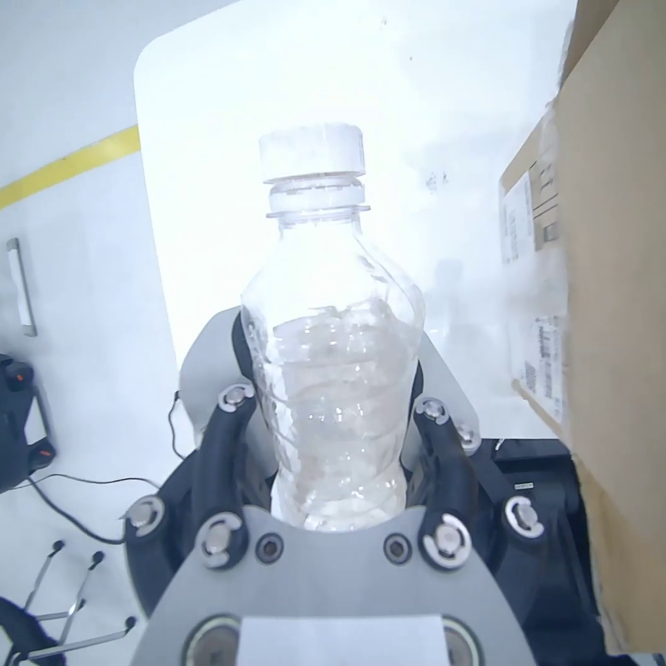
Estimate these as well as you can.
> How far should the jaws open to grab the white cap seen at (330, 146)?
1.4cm
